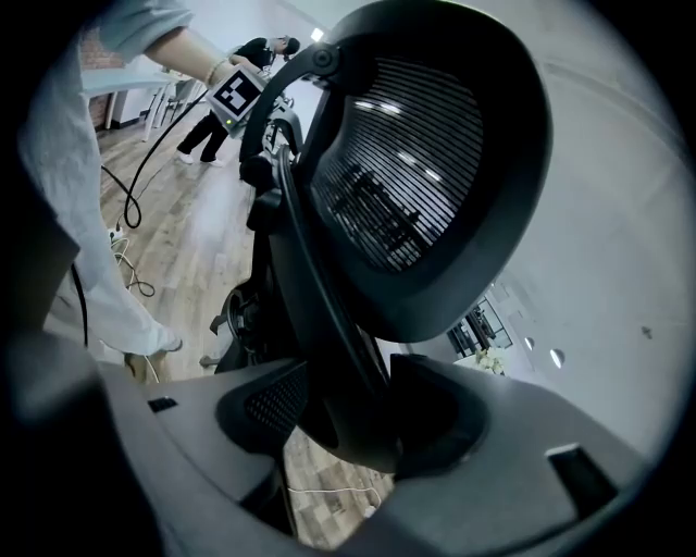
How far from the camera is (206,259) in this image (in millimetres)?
964

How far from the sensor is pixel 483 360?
641 mm

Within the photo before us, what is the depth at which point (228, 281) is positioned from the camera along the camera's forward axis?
100.5 cm

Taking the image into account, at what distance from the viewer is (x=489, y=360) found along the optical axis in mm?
622

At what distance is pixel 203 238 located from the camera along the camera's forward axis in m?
1.029

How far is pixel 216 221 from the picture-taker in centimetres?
119.4

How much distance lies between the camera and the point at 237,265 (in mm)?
1113

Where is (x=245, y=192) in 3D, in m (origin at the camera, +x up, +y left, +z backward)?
(0.979, 1.224, -1.635)

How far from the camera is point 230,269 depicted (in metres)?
1.056

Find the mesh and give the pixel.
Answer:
(402,184)

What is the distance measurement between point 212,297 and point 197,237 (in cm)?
54.9

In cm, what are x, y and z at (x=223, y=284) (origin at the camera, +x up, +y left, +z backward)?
(-6.8, 85.8, -96.6)
